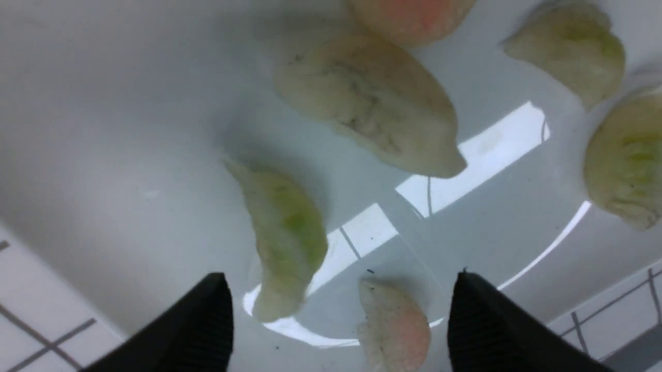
the surface at (533, 343) camera range (millimetres) = 83
the surface at (394, 148) depth (from camera) (millimetres) = 149
viewer distance to the surface at (126, 192) (millimetres) = 145
